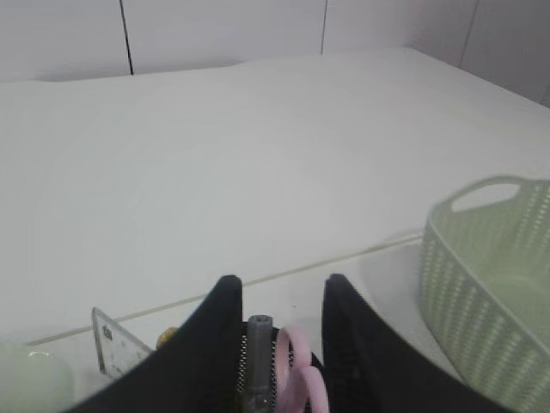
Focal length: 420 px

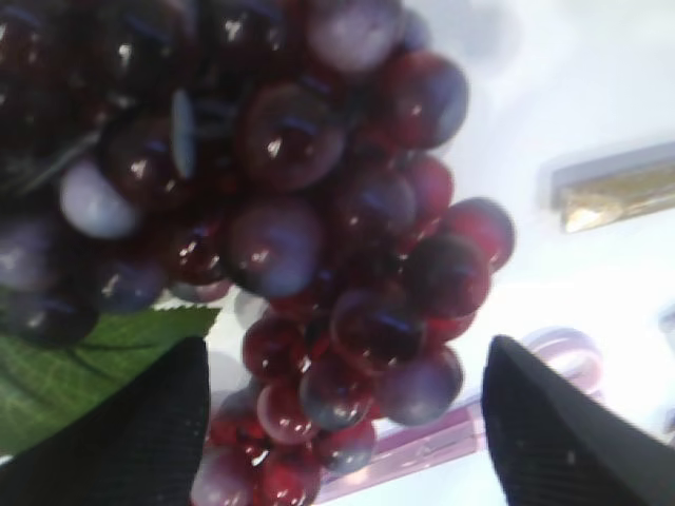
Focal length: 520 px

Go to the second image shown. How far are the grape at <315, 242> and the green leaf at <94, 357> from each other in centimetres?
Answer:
Around 7.5 centimeters
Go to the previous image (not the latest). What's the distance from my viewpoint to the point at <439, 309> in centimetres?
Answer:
Around 29.9 centimeters
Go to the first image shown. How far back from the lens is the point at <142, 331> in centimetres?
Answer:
Around 32.5 centimeters
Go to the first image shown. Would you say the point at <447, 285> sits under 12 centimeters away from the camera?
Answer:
No
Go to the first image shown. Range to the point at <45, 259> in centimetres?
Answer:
Around 38.6 centimeters
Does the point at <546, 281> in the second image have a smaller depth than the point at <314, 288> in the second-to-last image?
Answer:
Yes
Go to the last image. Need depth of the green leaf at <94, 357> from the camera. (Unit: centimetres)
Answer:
Around 12.8 centimeters
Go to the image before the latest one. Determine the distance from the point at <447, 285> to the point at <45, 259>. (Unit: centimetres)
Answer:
Around 33.8 centimeters
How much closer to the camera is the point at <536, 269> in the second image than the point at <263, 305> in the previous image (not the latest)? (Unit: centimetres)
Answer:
17.8 centimeters
